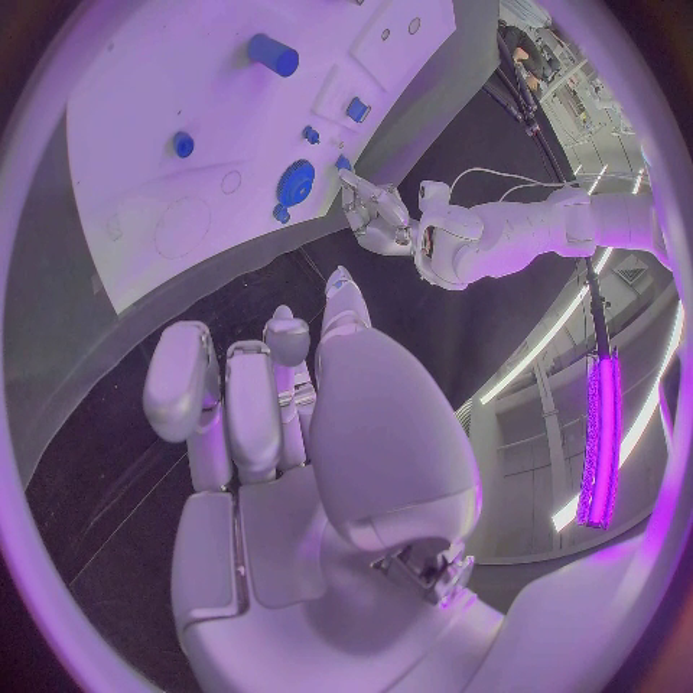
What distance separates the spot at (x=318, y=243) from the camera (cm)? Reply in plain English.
From where the picture was taken, the spot at (x=318, y=243) is about 100.9cm away.
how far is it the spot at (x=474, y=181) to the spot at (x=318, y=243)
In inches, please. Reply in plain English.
The distance separating the spot at (x=474, y=181) and the spot at (x=318, y=243) is roughly 31.0in.
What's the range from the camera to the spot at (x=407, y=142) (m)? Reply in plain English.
In this image, the depth of the spot at (x=407, y=142) is roughly 0.367m.
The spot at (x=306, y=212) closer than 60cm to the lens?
Yes
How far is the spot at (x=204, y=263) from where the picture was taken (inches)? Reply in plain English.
From the viewpoint of this photo, the spot at (x=204, y=263) is 8.2in away.
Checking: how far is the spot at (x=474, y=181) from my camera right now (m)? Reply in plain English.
The z-distance from the camera to the spot at (x=474, y=181) is 0.522m.
